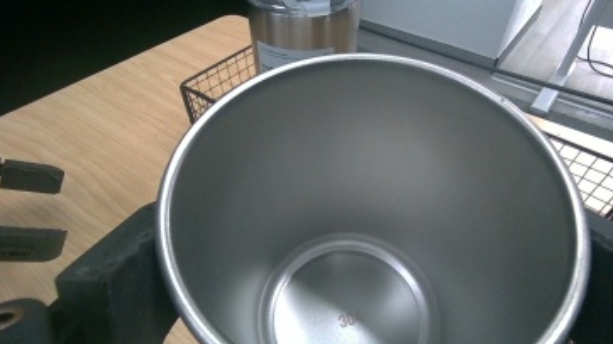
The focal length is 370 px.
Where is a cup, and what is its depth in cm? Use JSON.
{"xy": [375, 241], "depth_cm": 12.3}
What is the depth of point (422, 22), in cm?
176.1
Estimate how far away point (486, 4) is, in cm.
155.3
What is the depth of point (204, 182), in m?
0.081
